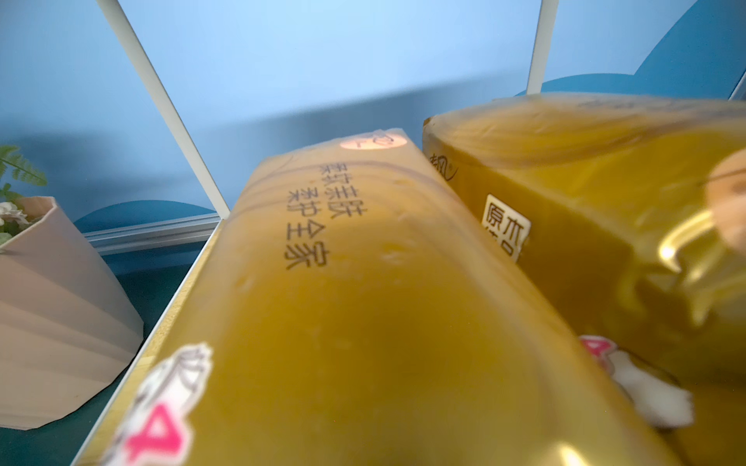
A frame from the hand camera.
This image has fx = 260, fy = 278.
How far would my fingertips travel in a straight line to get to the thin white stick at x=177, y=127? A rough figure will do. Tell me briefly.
About 22 centimeters straight-line.
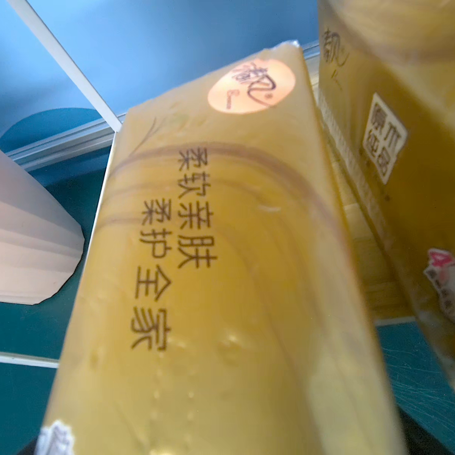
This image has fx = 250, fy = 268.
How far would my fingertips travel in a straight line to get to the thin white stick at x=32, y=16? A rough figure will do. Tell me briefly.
About 24 centimeters straight-line.
